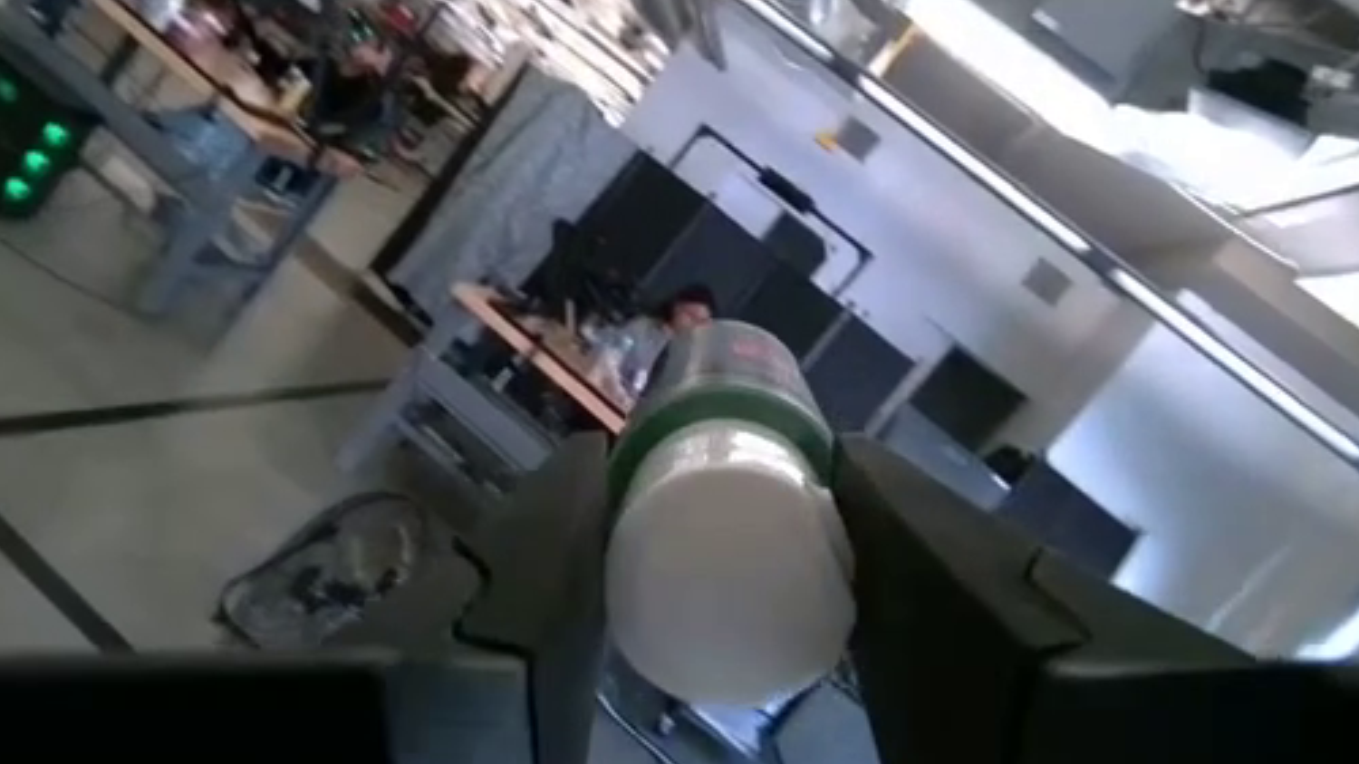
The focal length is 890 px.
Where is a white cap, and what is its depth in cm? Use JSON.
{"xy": [729, 561], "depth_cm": 8.9}
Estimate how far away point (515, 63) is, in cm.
494.0
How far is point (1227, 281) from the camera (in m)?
3.923
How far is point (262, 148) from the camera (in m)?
3.122
